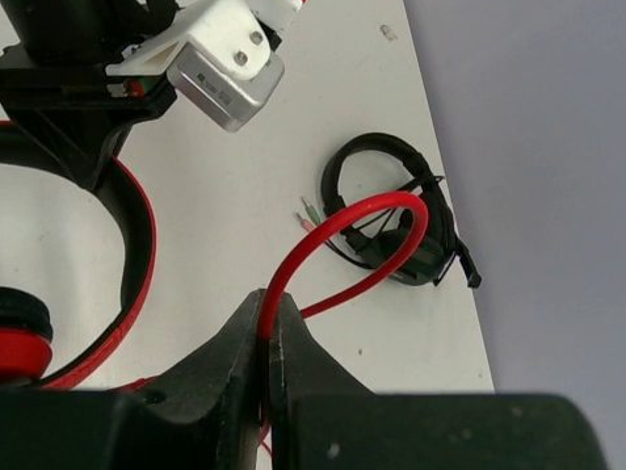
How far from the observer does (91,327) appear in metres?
0.443

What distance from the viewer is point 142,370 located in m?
0.457

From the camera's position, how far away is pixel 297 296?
0.569 metres

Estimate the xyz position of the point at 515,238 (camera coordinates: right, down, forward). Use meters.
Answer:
(0.265, 0.005, 0.685)

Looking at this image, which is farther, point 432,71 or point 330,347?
point 432,71

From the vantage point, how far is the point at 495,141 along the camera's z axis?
704mm

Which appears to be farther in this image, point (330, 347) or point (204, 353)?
point (330, 347)

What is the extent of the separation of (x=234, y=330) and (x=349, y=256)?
0.517 metres

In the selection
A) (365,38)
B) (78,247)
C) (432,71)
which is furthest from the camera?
(432,71)

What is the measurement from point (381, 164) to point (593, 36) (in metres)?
0.279

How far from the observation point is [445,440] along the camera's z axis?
3.4cm

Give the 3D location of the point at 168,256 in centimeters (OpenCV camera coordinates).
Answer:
(-14.2, 2.1, 49.8)

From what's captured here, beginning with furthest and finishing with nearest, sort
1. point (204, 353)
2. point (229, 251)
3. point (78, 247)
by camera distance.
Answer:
point (229, 251) > point (78, 247) > point (204, 353)

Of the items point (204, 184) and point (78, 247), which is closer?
point (78, 247)

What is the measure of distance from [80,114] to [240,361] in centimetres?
23.4

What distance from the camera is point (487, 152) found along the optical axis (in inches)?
28.13

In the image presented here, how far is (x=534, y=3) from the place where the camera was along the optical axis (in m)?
0.648

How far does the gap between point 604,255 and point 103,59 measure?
0.566 m

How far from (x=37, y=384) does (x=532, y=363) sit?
1.967 feet

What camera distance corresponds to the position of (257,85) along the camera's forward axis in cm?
23.0

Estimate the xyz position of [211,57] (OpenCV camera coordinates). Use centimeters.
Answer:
(-4.3, -7.5, 21.6)

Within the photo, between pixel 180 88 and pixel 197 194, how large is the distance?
0.312 meters

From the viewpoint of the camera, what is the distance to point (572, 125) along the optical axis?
0.616m
